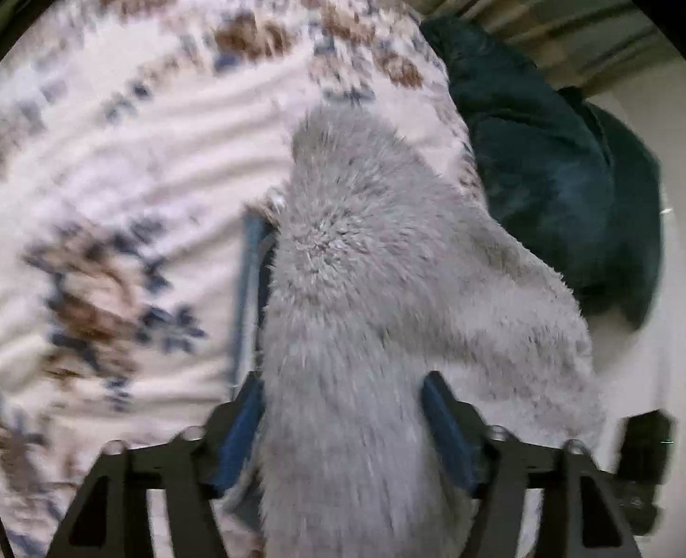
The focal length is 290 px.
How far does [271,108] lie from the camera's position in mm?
332

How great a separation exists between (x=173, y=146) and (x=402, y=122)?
0.354m

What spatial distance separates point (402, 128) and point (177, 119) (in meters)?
0.340

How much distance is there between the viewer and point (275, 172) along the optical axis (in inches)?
12.41

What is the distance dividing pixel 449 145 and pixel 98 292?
57.4 cm

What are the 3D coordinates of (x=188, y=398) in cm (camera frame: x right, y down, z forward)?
(-14.6, 11.0, 22.9)

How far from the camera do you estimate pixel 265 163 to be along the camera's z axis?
0.312 m

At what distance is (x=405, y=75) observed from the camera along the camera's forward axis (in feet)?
1.575

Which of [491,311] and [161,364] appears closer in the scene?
[491,311]

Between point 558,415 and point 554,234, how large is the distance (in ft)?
1.437

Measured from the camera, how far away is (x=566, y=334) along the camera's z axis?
0.513 feet

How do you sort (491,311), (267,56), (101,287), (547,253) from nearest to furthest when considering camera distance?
(491,311) → (101,287) → (267,56) → (547,253)

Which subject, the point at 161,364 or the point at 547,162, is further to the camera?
the point at 547,162

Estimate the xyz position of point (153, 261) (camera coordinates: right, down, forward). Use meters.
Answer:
(-0.184, -0.020, 0.240)

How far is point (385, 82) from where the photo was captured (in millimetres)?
445

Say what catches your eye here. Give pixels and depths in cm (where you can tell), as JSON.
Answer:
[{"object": "grey fleece pants", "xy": [368, 308]}, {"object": "bed", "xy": [119, 204], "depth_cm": 23.0}]

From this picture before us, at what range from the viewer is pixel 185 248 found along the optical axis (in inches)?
10.12

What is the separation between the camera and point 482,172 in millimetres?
515
